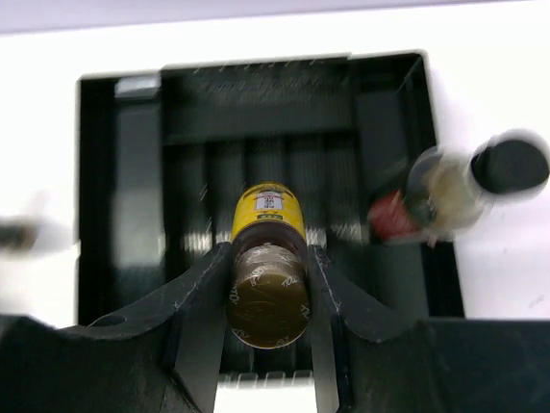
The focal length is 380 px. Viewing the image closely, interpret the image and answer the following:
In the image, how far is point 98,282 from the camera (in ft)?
1.355

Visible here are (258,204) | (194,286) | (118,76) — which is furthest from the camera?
(118,76)

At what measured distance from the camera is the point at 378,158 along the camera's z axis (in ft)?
1.443

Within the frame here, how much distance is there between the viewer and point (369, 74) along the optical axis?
440 mm

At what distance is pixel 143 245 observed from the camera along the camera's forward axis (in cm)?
43.0

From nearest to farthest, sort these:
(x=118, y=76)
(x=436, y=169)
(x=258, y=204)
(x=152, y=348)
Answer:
(x=152, y=348)
(x=258, y=204)
(x=436, y=169)
(x=118, y=76)

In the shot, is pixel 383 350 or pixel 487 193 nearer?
pixel 383 350

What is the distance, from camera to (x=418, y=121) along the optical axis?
43.1cm

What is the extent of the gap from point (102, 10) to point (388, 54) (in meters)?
0.333

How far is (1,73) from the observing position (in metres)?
0.464

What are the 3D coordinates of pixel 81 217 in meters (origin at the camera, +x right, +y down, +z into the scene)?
(-0.199, 0.011, 0.392)

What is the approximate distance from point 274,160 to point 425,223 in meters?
0.211

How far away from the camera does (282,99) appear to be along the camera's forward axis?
0.443m

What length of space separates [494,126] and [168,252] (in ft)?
1.325

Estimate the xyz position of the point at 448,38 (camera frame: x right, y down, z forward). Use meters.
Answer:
(0.214, -0.208, 0.459)

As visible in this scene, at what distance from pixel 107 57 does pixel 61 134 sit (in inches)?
4.30

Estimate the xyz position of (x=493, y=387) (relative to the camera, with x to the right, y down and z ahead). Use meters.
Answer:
(0.017, 0.014, 0.029)

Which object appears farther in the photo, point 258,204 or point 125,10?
point 125,10

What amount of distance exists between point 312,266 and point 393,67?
0.379 metres

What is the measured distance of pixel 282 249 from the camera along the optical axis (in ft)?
0.449

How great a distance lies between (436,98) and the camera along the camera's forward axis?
44.9cm

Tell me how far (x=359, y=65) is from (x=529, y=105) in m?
0.217

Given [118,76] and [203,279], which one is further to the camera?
[118,76]
